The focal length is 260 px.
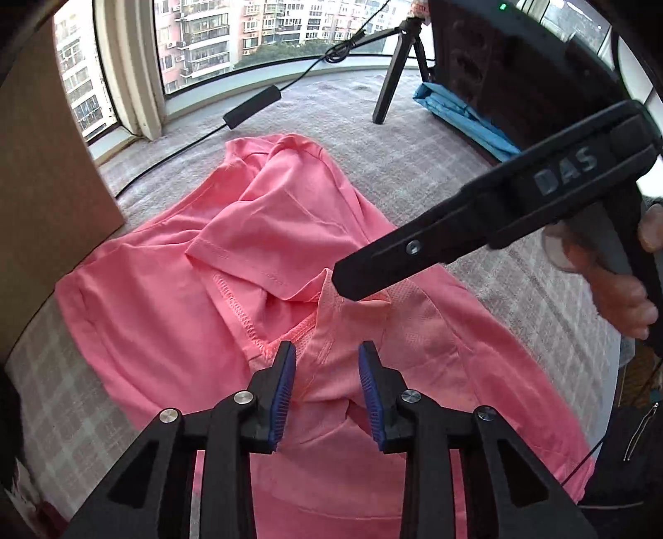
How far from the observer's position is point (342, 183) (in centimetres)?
20.4

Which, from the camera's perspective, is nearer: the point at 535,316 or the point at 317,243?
the point at 317,243

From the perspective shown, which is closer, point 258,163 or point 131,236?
point 131,236

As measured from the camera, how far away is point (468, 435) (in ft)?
0.20

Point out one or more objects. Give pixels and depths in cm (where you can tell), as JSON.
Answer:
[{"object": "pink T-shirt", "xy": [269, 232], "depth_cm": 16.0}, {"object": "wooden panel", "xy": [42, 187]}, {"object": "black cable box", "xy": [253, 106]}, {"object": "tripod", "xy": [390, 79], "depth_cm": 25.4}, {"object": "folded blue garment", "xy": [464, 112], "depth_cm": 27.4}]

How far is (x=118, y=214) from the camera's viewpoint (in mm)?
173

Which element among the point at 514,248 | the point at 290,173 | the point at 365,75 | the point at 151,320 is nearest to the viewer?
the point at 151,320

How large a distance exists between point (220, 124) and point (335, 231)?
222mm

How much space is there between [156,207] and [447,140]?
38.0 centimetres

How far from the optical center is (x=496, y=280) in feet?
0.70

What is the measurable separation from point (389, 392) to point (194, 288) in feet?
0.45

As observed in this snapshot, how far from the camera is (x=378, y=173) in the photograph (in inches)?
9.63

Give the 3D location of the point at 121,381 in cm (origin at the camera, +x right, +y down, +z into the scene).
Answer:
(-14.1, 6.9, 12.3)

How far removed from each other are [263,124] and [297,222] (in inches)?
7.17

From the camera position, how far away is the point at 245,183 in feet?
0.65

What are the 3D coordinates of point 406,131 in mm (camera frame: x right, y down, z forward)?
(109, -203, 293)

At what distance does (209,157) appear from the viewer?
0.23 meters

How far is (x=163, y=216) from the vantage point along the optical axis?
184mm
